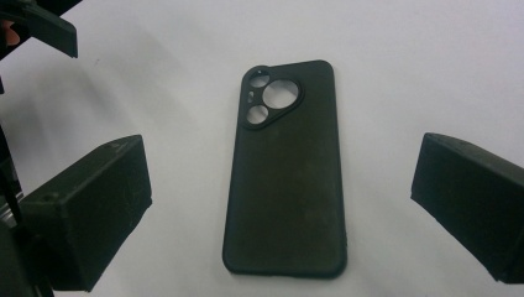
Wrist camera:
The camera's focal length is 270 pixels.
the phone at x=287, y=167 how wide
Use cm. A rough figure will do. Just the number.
8
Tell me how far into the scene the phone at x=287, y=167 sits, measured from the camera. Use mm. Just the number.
188
